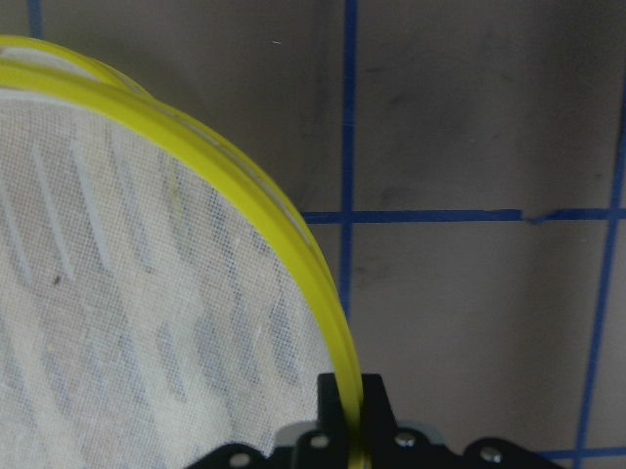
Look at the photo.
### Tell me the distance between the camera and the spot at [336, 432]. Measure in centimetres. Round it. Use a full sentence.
The camera sees the spot at [336, 432] at a depth of 12cm.

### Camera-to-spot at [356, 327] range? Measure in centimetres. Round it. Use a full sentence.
Looking through the camera, the spot at [356, 327] is about 40cm away.

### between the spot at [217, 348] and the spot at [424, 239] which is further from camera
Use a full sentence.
As for the spot at [217, 348] and the spot at [424, 239], the farther away is the spot at [424, 239].

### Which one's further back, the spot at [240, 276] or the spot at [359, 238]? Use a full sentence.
Measured from the camera, the farther of the spot at [240, 276] and the spot at [359, 238] is the spot at [359, 238].

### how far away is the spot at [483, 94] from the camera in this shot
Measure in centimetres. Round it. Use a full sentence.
The camera sees the spot at [483, 94] at a depth of 37cm.

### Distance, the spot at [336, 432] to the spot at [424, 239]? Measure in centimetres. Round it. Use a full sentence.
From the spot at [336, 432] to the spot at [424, 239] it is 29cm.

